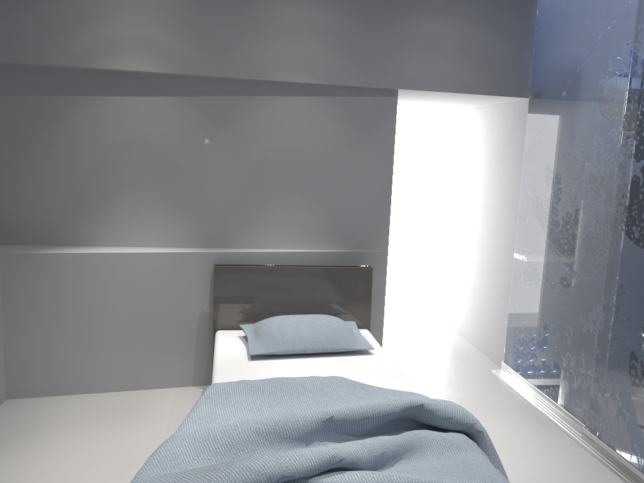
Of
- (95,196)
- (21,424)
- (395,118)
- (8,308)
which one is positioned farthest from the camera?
(395,118)

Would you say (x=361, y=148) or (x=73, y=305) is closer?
(x=73, y=305)

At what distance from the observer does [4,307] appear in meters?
3.29

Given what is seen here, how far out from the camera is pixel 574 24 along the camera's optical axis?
3.38m

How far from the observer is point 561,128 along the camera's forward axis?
350 centimetres

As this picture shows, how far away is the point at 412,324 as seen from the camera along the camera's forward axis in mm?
5288

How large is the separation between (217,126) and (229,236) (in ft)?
2.36

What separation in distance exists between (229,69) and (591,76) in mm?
2149

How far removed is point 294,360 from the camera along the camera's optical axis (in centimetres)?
305

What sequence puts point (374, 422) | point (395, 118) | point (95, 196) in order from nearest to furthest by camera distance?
point (374, 422)
point (95, 196)
point (395, 118)

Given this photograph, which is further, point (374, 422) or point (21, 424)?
point (21, 424)

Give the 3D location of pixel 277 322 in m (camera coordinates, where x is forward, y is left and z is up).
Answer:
(3.23, 0.26, -0.47)

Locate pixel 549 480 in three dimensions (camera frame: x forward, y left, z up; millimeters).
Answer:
(2761, -1128, -1185)

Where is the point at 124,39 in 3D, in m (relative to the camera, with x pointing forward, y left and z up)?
(3.34, 1.18, 1.21)

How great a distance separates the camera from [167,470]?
190cm

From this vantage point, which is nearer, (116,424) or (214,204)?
(116,424)

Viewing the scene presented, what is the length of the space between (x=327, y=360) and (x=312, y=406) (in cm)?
65

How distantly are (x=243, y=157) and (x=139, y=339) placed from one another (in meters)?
1.34

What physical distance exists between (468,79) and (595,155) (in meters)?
1.04

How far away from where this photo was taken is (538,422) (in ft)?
11.1

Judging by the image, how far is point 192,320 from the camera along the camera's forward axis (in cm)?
361

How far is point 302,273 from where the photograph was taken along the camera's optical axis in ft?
11.8

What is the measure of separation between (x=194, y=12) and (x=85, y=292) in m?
1.83
